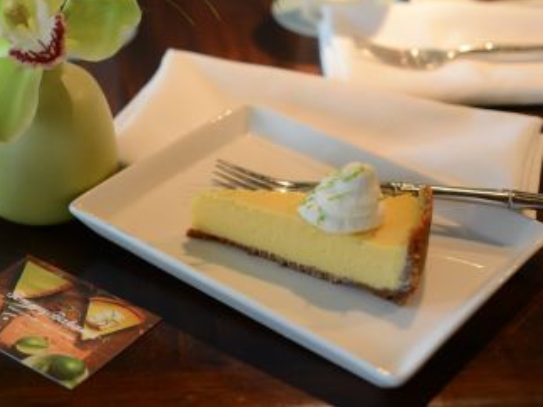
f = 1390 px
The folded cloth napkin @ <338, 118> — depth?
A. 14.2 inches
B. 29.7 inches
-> B
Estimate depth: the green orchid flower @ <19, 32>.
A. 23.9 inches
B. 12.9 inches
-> A
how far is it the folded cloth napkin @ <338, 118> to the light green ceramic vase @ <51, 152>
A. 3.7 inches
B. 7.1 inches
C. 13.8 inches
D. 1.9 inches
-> B
